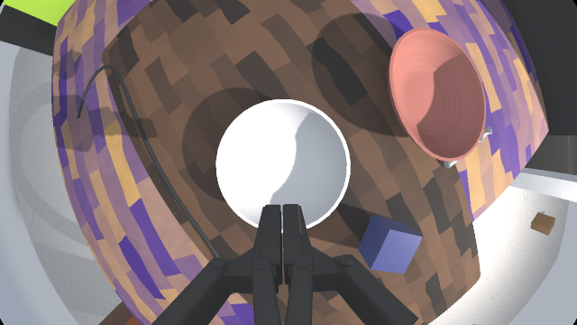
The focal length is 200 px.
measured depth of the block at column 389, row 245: 0.153 meters
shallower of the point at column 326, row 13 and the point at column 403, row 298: the point at column 326, row 13
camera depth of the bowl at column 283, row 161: 0.185 meters
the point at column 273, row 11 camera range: 0.176 meters
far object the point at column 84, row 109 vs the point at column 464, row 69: the point at column 84, row 109
